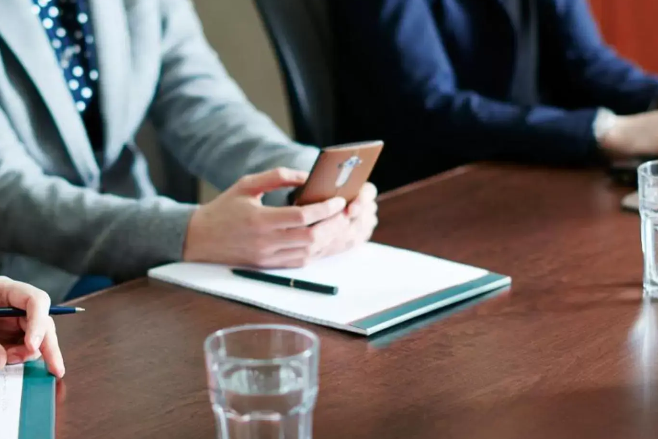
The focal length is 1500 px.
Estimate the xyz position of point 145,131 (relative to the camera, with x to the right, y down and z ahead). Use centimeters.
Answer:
(-28, -13, 226)

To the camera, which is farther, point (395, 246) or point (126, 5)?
point (126, 5)

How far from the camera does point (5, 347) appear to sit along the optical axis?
134 cm

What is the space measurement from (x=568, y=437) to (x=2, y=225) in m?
0.93

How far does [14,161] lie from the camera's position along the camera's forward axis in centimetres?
189

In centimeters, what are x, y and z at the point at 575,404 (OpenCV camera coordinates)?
(20, 15, 124)

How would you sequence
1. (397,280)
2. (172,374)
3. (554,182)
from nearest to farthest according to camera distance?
1. (172,374)
2. (397,280)
3. (554,182)

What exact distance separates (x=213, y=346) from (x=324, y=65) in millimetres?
1353

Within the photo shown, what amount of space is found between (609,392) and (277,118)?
2.79 metres

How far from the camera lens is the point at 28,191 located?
6.07 feet

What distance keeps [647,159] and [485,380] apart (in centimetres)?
83

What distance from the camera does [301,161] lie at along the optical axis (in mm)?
2044

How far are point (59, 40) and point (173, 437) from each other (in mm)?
1053

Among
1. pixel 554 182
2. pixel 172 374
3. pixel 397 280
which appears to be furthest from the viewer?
pixel 554 182

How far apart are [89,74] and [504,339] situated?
934mm

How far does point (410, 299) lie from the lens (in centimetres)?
149

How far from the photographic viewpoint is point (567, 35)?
2545 mm

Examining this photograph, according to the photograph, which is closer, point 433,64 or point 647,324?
point 647,324

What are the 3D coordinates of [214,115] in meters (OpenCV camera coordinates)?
(-0.17, -0.15, 2.19)

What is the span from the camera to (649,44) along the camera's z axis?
4.26 m

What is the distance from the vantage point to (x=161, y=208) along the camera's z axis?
174 cm

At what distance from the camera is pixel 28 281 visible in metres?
1.98

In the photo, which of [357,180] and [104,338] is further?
[357,180]
